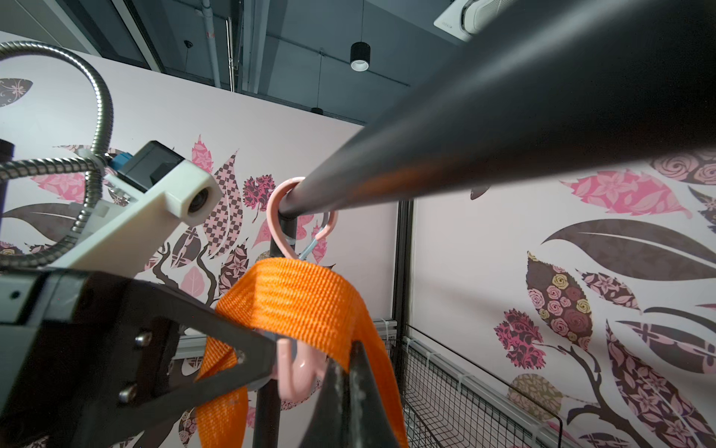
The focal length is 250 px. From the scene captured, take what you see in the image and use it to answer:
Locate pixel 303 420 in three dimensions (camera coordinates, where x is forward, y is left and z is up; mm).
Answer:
(588, 107, -449)

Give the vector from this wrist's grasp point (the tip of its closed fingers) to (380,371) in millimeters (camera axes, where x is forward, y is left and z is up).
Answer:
(14, -13, -13)

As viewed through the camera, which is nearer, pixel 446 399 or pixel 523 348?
pixel 523 348

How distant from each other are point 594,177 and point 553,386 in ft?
0.952

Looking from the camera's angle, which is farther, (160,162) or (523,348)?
(523,348)

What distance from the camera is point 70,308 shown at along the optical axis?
104 millimetres

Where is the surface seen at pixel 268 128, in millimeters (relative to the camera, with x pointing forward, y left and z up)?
(579, 186, 187)

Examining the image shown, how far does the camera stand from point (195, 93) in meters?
0.521

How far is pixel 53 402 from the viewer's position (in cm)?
10.3

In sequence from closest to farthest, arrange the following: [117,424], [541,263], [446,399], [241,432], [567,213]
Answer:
[117,424]
[241,432]
[567,213]
[541,263]
[446,399]

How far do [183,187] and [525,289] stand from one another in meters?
0.496

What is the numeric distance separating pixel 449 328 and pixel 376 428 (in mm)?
572

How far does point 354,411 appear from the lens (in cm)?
6.4

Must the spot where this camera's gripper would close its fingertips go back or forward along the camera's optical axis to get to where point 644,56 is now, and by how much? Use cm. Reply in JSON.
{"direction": "back", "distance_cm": 6.8}

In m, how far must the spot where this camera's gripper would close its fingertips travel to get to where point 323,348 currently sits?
0.014

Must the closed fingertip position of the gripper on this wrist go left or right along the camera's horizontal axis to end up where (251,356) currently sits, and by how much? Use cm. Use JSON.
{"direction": "left", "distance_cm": 5.4}

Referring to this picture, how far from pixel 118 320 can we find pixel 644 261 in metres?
0.497

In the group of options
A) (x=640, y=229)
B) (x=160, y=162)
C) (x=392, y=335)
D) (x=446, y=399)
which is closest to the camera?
(x=160, y=162)

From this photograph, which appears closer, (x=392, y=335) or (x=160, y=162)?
(x=160, y=162)

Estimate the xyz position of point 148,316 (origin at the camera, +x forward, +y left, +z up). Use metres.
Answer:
(0.125, 0.100, -0.047)

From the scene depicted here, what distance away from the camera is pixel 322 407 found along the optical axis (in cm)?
6.6

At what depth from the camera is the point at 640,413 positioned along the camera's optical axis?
0.297m

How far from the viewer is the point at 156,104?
0.495 metres

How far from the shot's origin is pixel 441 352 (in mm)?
569

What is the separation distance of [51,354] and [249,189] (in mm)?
483

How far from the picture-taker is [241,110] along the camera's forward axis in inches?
21.92

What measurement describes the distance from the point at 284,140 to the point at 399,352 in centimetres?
58.1
